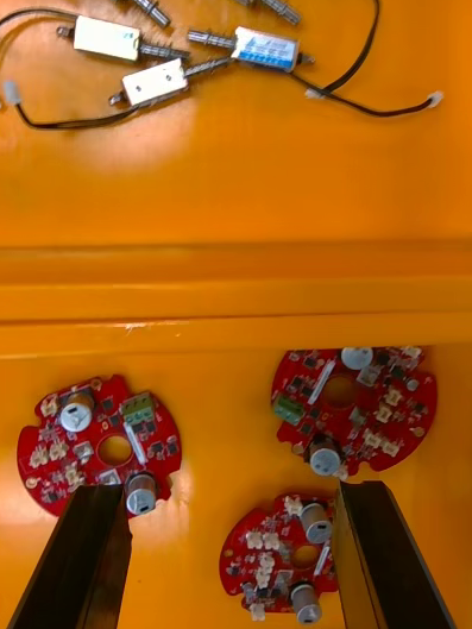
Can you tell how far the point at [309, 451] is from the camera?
0.27 m
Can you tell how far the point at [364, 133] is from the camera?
0.23 m
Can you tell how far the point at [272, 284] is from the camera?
0.19 m
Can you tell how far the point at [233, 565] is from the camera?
0.30 m
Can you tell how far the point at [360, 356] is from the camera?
0.25 m
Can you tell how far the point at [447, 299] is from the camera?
0.19 m
